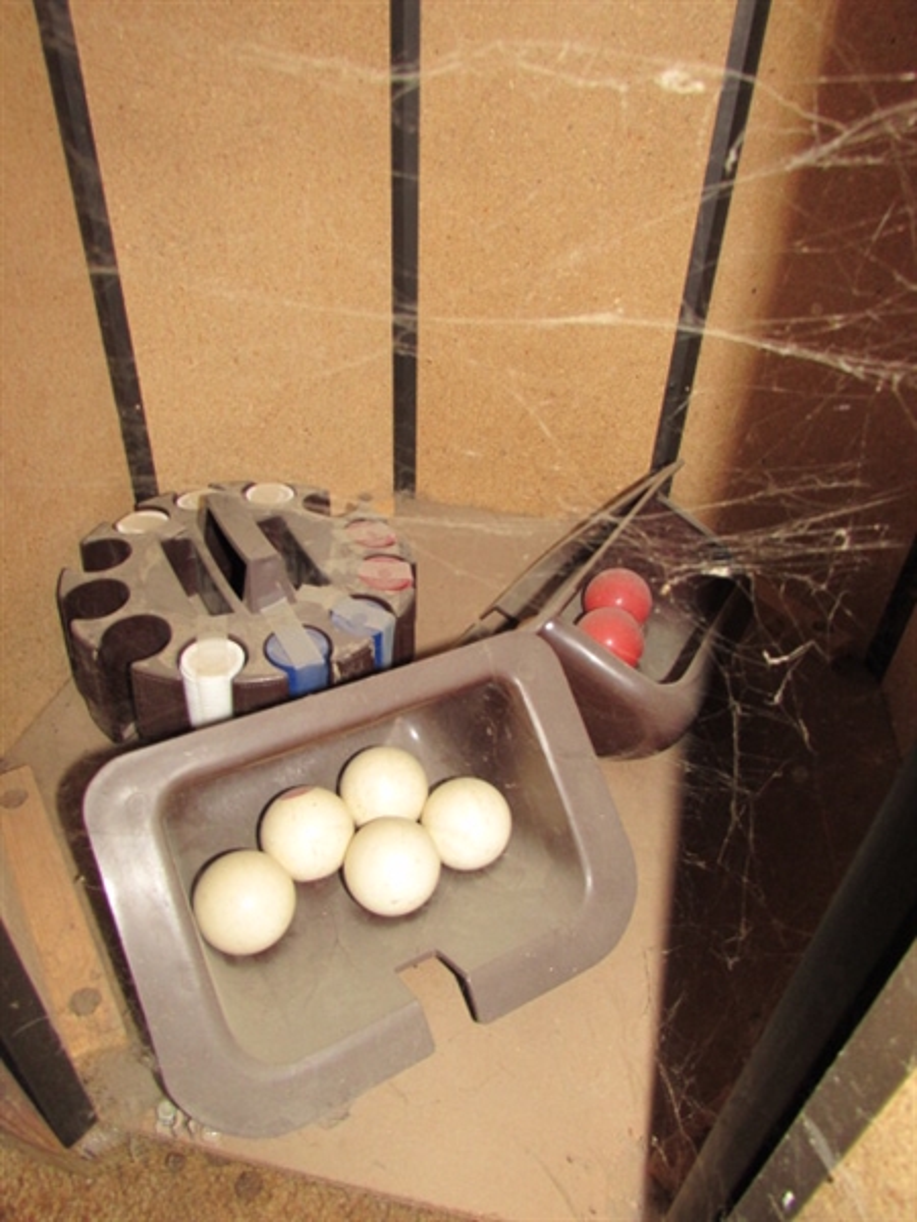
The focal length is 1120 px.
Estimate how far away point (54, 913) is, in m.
0.655
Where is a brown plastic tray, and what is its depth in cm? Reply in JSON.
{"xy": [339, 948], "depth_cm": 59.9}
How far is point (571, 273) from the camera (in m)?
0.856
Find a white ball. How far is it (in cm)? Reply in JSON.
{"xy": [243, 903], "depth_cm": 57.0}
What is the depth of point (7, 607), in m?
0.755
